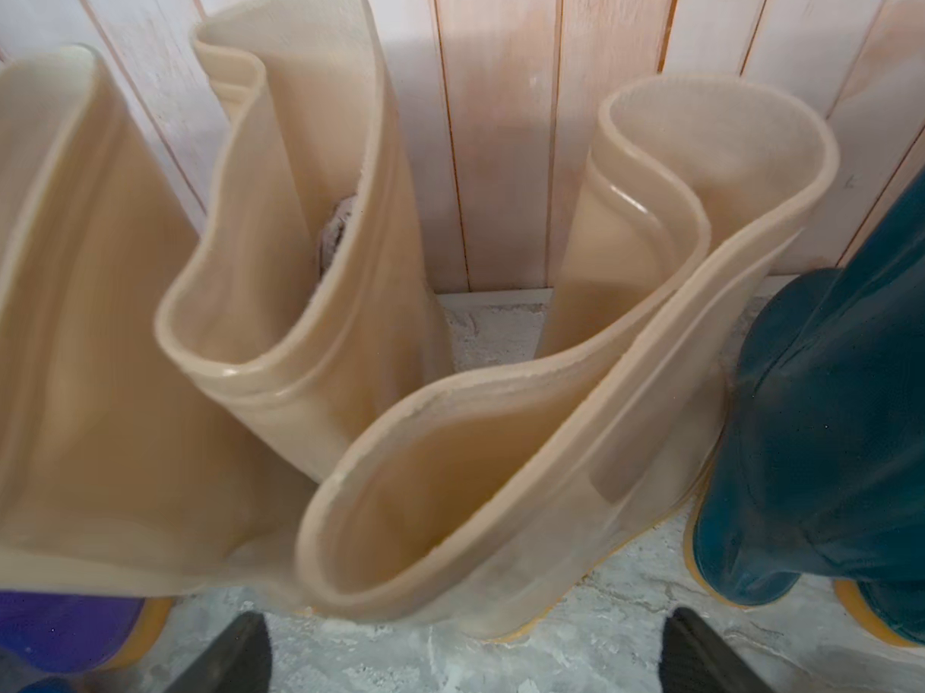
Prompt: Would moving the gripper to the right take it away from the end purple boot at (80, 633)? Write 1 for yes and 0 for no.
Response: 1

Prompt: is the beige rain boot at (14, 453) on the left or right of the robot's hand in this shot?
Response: Left

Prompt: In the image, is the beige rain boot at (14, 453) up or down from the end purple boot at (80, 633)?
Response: Up

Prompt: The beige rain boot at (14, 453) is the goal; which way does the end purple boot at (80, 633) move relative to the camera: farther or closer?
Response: Closer

